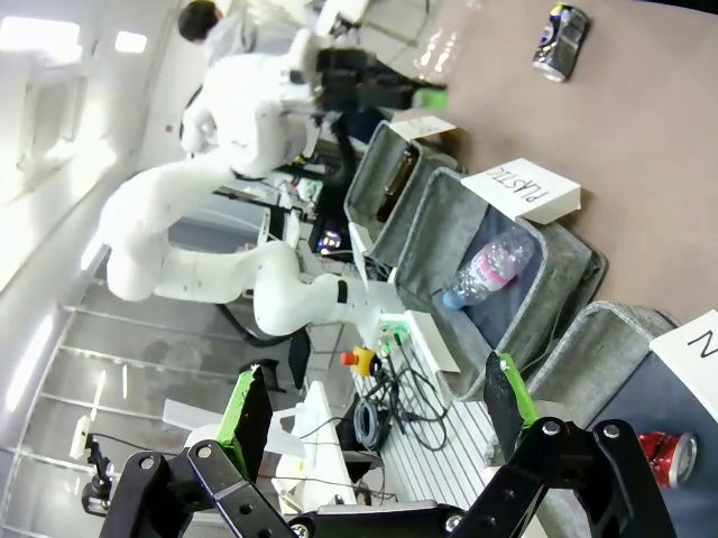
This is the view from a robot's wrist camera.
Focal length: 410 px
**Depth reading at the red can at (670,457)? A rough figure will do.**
25 cm

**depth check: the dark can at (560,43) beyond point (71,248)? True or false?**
false

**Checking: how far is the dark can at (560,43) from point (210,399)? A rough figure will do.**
355 cm

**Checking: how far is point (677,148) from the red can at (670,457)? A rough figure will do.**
31 cm

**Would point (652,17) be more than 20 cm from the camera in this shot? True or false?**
true

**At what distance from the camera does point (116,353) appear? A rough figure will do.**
317 cm

